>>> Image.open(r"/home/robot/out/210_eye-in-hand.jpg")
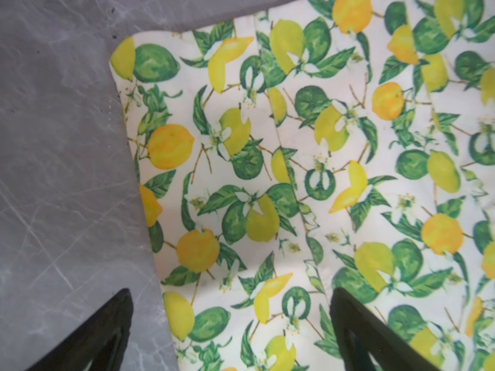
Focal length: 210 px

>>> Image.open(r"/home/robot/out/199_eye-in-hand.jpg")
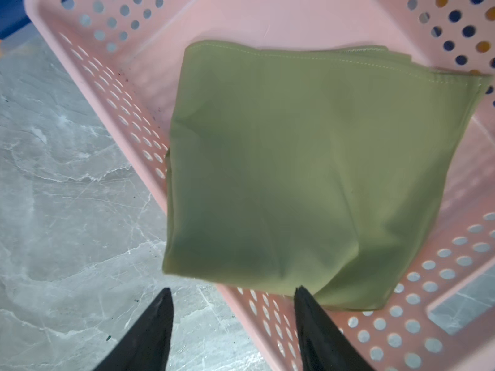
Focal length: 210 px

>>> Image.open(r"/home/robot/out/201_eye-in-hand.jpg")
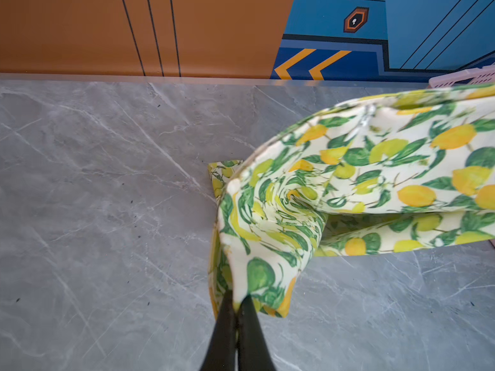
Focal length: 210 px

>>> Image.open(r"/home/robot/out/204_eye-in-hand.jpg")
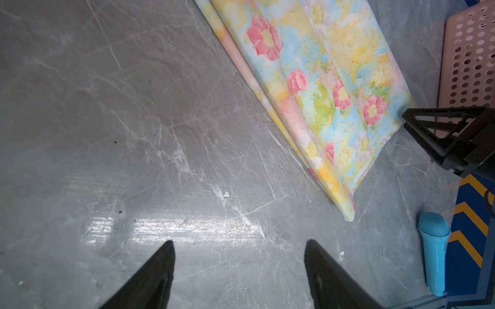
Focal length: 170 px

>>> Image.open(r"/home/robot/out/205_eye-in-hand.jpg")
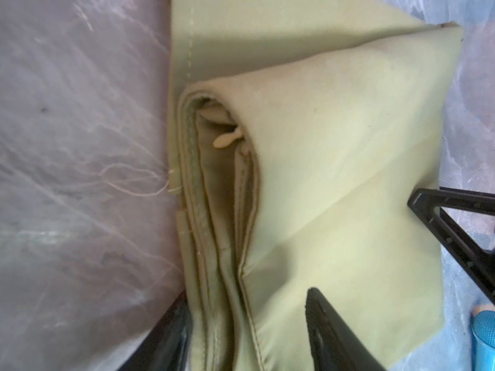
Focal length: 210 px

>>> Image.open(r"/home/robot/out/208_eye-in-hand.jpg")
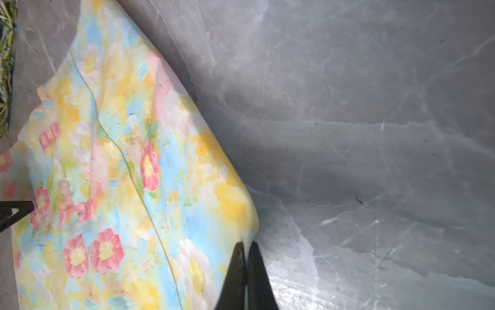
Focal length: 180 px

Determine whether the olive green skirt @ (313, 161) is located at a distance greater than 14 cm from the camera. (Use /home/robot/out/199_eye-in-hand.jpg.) Yes
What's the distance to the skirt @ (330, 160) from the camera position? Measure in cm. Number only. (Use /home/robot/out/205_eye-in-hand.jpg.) 8.6
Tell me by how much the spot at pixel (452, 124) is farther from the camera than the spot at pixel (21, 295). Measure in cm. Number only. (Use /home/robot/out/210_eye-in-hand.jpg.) 2.4
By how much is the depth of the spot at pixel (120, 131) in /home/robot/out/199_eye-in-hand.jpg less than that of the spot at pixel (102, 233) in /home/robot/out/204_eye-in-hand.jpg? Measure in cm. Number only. 3.2
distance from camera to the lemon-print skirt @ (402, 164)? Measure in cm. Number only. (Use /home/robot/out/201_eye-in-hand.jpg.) 13.5
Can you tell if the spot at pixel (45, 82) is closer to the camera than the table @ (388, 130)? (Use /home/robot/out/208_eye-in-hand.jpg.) No
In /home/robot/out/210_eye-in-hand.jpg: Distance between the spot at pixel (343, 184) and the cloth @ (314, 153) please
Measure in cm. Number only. 2.6
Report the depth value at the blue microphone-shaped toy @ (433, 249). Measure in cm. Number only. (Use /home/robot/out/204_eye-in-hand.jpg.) 38.9
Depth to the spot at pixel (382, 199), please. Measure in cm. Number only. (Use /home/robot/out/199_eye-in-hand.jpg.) 18.7
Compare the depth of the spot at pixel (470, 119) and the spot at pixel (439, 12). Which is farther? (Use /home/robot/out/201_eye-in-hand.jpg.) spot at pixel (439, 12)
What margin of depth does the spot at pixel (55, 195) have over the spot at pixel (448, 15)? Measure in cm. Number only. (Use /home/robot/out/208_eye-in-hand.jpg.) 16.5
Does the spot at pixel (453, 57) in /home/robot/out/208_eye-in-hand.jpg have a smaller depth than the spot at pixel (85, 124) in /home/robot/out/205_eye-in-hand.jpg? No
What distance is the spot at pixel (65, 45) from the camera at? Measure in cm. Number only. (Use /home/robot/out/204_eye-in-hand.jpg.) 13.9
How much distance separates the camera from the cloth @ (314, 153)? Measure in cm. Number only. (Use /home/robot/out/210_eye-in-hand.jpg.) 13.1
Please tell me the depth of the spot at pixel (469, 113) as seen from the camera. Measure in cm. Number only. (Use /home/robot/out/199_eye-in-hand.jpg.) 18.9
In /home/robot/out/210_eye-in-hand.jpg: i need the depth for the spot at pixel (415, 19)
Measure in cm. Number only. 13.4
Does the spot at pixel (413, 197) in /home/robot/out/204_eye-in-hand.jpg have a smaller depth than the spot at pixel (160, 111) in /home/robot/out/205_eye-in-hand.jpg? No
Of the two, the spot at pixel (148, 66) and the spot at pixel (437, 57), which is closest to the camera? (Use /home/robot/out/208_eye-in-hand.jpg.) spot at pixel (437, 57)
